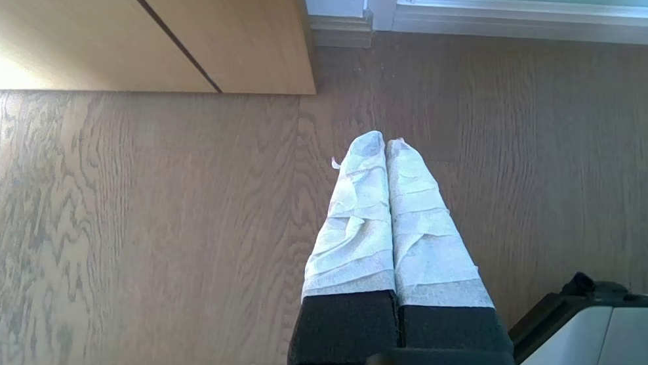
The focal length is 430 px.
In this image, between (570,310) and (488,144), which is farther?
(488,144)

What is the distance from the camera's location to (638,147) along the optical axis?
0.68m

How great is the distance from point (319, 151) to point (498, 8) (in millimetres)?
367

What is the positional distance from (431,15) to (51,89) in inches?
25.70

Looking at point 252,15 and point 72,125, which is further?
point 72,125

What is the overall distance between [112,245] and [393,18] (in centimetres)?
59.1

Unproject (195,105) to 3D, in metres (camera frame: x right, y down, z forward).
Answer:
(-0.219, -0.131, 0.725)

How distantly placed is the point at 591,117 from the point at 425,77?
28.7 centimetres

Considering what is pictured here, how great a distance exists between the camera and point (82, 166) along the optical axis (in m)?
0.72

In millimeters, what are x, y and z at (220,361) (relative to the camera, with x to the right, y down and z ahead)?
(-163, 279, 681)

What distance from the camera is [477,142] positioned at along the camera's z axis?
2.291 feet

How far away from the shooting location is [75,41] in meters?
0.54

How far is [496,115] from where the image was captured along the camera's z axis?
70.2 centimetres

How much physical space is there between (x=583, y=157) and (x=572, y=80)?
5.25 inches

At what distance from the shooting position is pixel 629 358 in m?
0.40

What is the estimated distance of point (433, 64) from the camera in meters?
0.72

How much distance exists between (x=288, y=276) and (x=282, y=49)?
35.2 centimetres

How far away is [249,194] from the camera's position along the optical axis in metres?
0.70

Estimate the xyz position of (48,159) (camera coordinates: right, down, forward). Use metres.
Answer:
(-0.461, -0.039, 0.725)

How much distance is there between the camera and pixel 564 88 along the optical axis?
701 millimetres

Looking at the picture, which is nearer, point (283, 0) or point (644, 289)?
point (283, 0)
